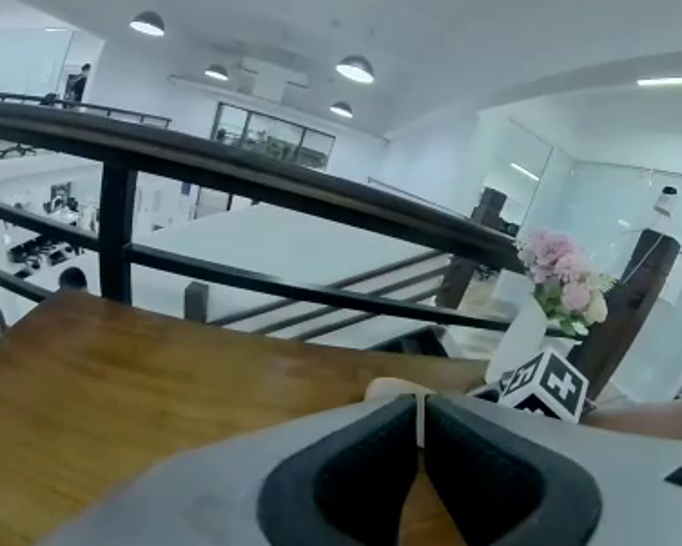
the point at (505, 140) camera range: 277 centimeters
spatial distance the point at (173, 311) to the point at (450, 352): 216 centimeters
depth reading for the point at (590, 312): 32 centimeters
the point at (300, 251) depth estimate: 204 centimeters
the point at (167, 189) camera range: 492 centimeters
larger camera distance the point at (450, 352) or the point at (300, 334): the point at (300, 334)
